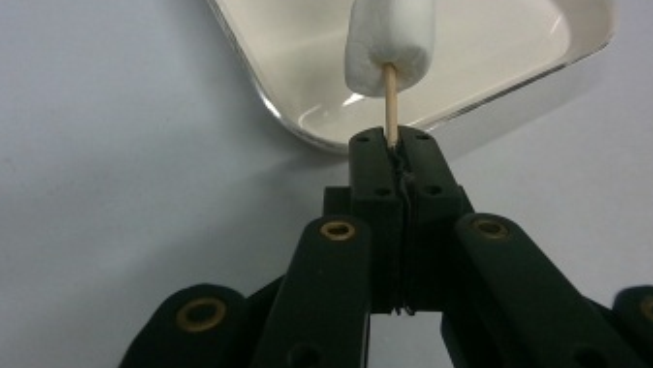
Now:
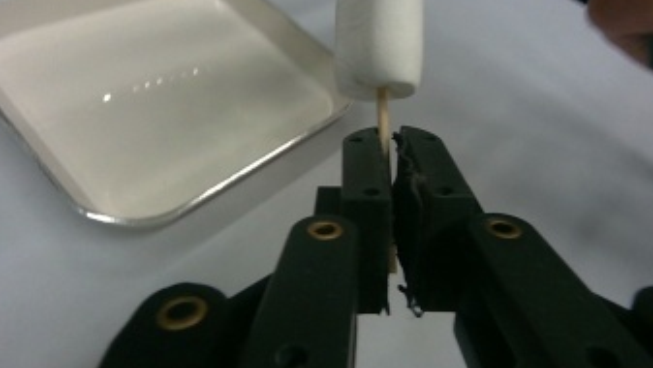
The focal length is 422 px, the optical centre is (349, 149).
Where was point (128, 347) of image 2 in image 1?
on the gripper
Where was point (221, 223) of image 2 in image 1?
hidden
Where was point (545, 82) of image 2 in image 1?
out of view
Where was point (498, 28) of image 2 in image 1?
out of view
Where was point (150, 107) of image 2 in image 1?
out of view
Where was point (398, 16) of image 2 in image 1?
moved
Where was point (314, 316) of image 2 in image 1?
on the gripper
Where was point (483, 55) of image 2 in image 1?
out of view
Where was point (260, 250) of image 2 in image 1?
hidden
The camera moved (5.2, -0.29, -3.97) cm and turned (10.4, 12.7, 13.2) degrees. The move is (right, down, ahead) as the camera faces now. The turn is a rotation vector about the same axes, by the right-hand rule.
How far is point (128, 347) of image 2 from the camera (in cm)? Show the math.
Same point in image 1: it moves with the camera, so can't triangulate
Estimated depth ~ 5.0 cm
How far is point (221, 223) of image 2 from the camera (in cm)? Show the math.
Same point in image 1: hidden, so can't triangulate
Estimated depth ~ 18.2 cm
